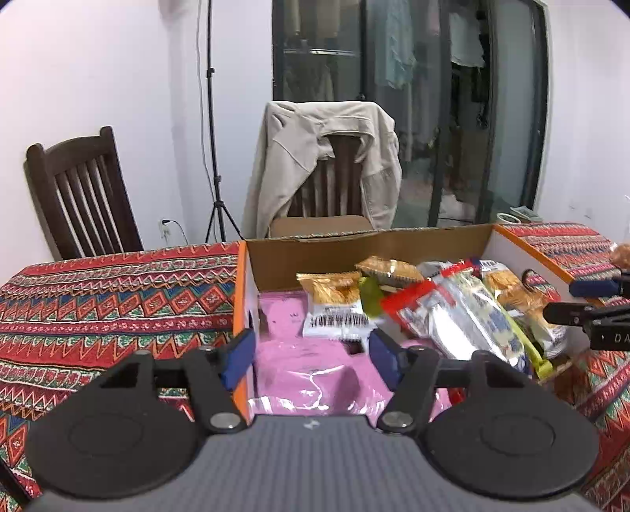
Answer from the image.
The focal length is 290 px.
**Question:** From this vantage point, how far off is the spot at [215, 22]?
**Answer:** 1111 mm.

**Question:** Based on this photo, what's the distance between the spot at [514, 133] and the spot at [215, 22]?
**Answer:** 2275 mm.

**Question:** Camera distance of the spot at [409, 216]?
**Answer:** 2087 mm.

